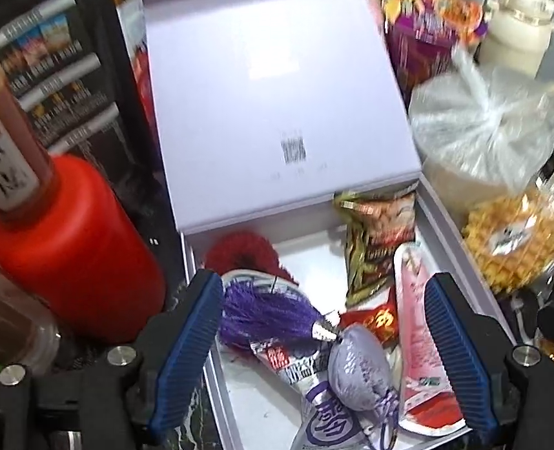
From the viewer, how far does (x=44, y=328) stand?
228 millimetres

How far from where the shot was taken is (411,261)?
308 millimetres

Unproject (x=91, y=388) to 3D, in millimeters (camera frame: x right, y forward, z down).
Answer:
(-39, 72, 35)

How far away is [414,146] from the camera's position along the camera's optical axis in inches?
13.45

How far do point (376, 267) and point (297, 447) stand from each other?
0.161 meters

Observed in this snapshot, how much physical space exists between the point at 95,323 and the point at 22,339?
0.083m

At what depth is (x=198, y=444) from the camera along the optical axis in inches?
11.32

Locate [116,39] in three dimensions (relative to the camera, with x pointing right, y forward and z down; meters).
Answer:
(-0.131, 0.270, -0.140)

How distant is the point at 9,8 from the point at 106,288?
21.5 cm

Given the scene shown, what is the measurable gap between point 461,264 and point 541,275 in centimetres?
9.0

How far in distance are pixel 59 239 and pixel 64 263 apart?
0.016 m

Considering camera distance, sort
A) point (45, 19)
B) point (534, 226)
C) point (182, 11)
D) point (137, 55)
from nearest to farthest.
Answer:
point (45, 19)
point (534, 226)
point (182, 11)
point (137, 55)

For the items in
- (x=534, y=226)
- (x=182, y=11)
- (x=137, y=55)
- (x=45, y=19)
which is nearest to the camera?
(x=45, y=19)

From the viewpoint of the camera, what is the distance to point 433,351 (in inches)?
10.82

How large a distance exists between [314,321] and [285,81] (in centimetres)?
20.7

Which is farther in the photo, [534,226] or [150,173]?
[150,173]

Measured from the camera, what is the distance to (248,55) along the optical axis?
336mm

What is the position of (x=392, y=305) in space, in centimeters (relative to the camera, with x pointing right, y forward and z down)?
(9.0, 30.1, 6.6)

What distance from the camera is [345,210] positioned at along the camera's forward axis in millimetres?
331

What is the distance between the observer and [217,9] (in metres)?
0.337

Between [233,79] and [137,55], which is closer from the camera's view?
[233,79]

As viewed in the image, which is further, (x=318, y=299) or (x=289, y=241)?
(x=289, y=241)

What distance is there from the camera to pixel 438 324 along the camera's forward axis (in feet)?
0.334
